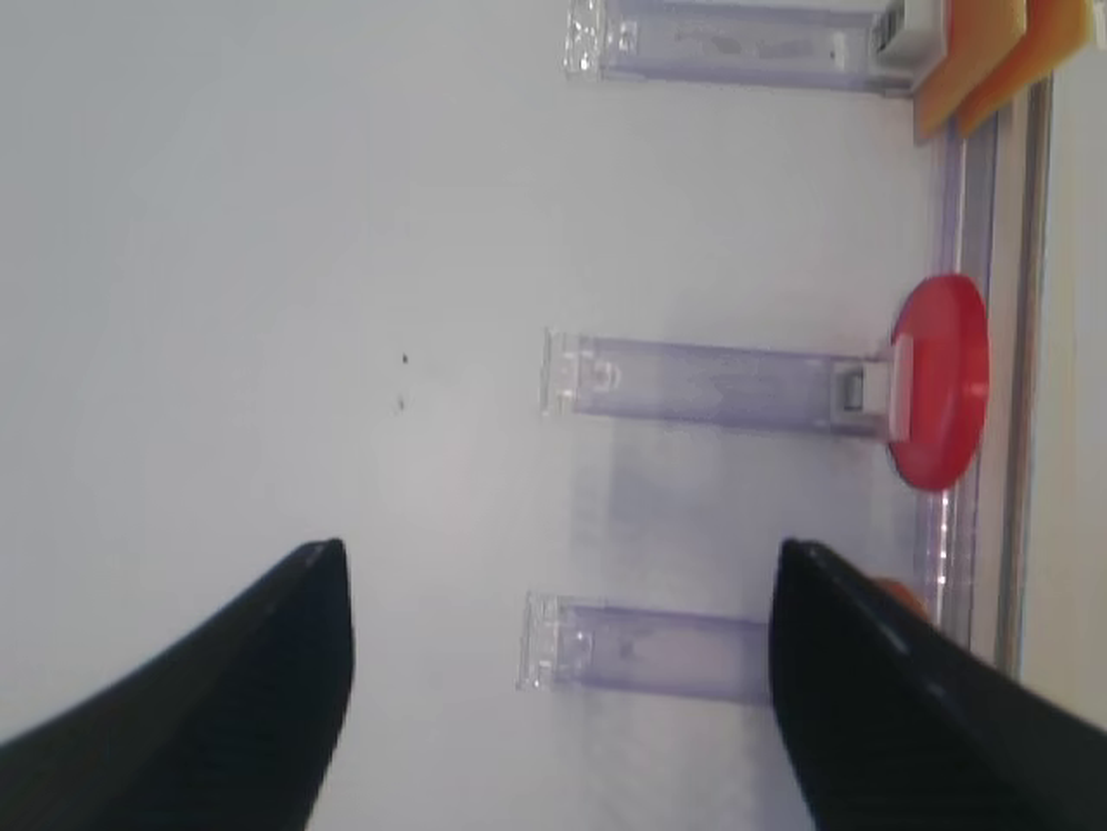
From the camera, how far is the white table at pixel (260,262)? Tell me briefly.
Its depth is about 15.1 inches.

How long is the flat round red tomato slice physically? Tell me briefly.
That's around 3.1 inches.

